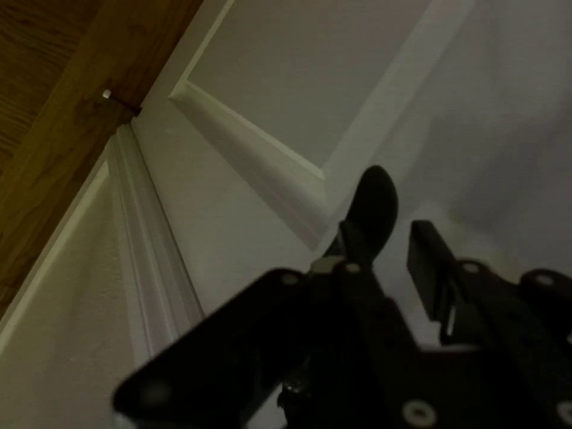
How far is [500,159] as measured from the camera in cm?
20.8

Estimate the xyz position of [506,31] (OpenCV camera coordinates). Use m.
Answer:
(0.125, -0.104, 0.241)

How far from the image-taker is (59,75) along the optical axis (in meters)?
0.93

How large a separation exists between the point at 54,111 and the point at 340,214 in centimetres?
88.1

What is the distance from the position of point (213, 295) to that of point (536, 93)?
0.27 meters

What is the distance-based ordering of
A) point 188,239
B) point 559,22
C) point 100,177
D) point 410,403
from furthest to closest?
1. point 100,177
2. point 188,239
3. point 559,22
4. point 410,403

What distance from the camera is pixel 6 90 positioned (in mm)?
911

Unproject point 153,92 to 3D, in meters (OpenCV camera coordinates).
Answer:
(-0.281, -0.260, 0.950)

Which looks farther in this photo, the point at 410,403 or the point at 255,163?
the point at 255,163

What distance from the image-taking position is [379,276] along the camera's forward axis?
232 mm

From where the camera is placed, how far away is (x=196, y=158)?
54.1 centimetres

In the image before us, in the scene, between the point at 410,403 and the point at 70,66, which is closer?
the point at 410,403

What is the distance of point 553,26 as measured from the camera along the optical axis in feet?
0.72

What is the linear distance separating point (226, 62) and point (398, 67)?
0.39m

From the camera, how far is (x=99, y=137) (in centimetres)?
100.7

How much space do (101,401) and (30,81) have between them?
0.74 metres

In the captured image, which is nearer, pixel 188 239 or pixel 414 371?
pixel 414 371

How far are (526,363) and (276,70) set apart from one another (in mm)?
435

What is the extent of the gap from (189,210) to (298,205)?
0.20m

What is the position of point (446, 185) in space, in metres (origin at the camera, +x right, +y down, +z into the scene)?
(0.085, -0.015, 0.226)

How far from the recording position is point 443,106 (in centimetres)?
25.4

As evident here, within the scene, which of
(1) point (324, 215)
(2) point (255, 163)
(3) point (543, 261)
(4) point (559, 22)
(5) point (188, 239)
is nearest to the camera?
(3) point (543, 261)

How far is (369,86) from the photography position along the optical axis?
0.32 m
